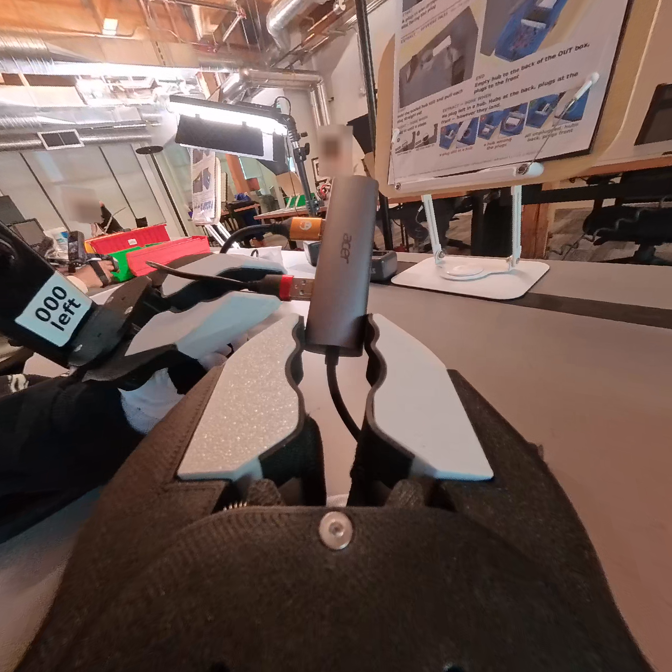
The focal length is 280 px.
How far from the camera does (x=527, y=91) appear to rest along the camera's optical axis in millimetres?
331

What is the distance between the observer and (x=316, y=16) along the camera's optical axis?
3789mm

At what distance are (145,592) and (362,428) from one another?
58mm

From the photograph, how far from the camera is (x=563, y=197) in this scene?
1.30 m

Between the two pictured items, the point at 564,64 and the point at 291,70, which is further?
the point at 291,70

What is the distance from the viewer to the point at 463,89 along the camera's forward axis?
0.38m

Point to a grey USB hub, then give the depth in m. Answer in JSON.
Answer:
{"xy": [345, 261], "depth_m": 0.144}

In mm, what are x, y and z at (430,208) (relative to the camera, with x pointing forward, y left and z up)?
(507, -170, 230)

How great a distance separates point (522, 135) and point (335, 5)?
4.92 metres

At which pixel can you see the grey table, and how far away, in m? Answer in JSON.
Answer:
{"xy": [527, 382], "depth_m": 0.260}

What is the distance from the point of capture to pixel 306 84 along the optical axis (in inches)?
195.69

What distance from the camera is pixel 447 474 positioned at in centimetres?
6.3

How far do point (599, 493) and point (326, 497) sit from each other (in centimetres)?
17.1

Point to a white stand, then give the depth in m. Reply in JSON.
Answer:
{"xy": [473, 276], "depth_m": 0.473}

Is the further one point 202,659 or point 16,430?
point 16,430

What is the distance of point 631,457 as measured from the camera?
18.6 centimetres

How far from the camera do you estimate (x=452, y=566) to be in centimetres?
4.6

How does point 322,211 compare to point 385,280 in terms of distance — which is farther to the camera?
point 322,211

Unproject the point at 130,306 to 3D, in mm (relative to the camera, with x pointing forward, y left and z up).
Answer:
(179, 131, 19)

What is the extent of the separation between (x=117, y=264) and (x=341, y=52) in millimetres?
5836

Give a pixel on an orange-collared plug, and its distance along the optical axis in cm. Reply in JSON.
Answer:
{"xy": [305, 229], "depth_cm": 15.7}

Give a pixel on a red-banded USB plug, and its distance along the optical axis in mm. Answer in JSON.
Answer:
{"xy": [291, 287], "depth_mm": 148}
